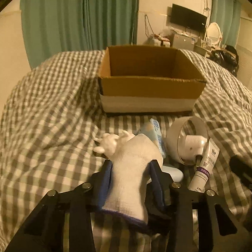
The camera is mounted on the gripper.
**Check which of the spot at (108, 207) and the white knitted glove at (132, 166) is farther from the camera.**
white knitted glove at (132, 166)

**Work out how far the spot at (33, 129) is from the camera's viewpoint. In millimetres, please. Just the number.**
154

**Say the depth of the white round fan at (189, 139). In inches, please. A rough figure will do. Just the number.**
7

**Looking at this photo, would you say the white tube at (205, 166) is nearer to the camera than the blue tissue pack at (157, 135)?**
yes

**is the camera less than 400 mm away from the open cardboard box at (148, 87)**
yes

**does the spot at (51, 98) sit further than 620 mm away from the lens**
no

